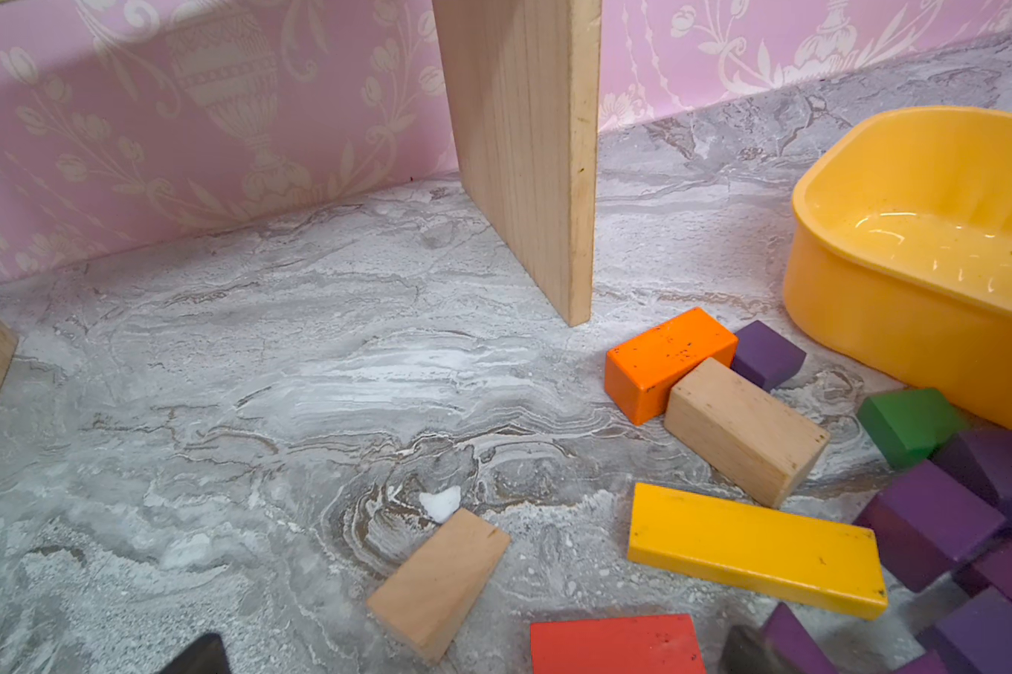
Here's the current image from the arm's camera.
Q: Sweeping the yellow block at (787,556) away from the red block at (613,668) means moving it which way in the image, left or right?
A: right
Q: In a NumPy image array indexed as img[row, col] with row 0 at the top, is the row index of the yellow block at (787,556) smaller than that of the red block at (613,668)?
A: yes
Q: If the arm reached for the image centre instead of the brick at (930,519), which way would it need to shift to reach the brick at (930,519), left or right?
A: right
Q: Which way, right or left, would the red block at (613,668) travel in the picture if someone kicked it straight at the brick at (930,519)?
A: right
